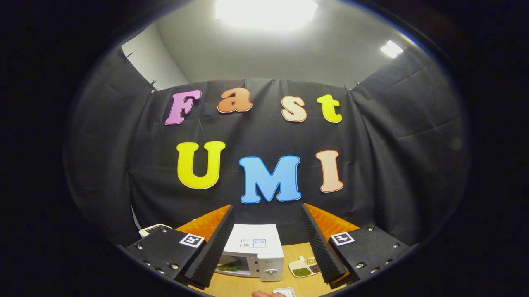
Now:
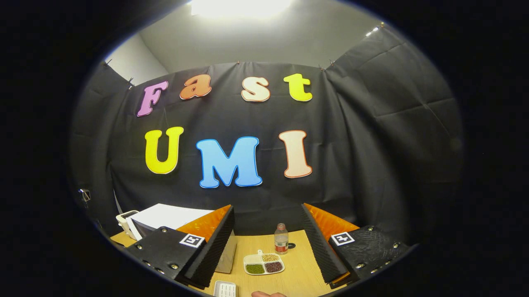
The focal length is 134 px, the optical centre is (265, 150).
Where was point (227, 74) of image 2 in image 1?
[265, 91]
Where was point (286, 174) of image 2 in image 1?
[321, 189]
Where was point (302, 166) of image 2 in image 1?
[335, 182]
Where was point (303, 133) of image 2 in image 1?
[336, 153]
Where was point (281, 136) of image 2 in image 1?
[317, 155]
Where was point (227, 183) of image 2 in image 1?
[269, 198]
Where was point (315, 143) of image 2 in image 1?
[345, 162]
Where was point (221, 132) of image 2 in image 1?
[264, 150]
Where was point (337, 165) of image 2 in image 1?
[363, 180]
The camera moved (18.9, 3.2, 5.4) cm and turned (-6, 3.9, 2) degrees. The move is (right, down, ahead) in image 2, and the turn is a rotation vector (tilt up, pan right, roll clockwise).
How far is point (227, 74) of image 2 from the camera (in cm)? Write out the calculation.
Match in image 1: (265, 91)
Lens distortion: too large to triangulate
Depth ≈ 76.5 cm
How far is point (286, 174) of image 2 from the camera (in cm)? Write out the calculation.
Match in image 1: (321, 189)
Lens distortion: too large to triangulate
Depth ≈ 73.4 cm
